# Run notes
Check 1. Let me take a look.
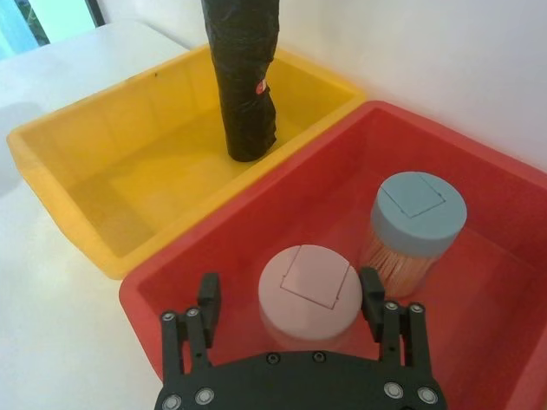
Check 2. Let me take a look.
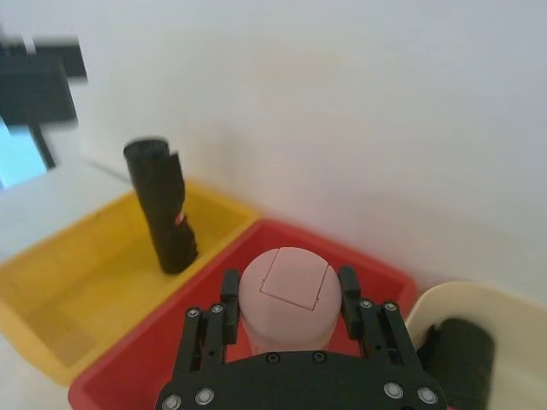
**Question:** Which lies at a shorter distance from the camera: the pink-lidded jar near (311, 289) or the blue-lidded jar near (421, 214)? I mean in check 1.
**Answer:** That's the pink-lidded jar.

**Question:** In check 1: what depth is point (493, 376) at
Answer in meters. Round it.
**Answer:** That's 0.21 m.

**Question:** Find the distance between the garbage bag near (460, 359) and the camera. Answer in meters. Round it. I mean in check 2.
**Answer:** It's roughly 0.27 m from the lens.

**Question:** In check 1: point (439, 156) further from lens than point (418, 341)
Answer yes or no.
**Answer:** Yes

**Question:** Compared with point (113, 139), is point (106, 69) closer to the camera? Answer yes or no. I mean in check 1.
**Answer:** No

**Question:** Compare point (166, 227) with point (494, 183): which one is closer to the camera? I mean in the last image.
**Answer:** Point (494, 183) is the nearer one.

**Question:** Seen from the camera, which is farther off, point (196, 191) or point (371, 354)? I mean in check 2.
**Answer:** Point (196, 191) is further.

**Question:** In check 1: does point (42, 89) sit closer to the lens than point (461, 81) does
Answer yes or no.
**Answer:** No

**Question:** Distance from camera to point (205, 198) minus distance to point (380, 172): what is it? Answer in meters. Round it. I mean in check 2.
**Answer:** About 0.10 m further away.

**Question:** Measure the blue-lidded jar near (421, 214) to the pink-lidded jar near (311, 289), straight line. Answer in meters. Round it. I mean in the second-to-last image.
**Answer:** Approximately 0.09 m.

